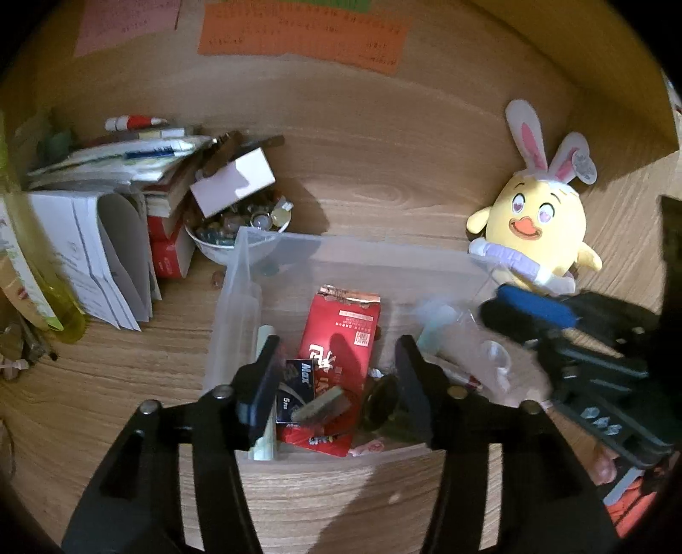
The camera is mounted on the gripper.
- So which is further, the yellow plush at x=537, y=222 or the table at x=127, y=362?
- The yellow plush
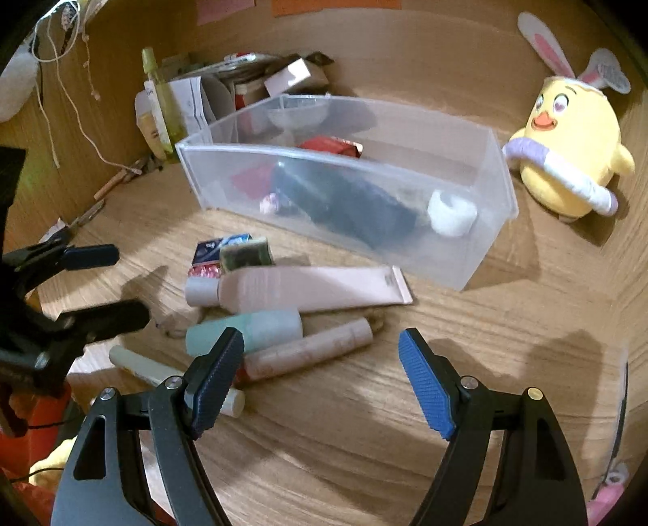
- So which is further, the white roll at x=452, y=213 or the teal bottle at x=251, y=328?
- The teal bottle
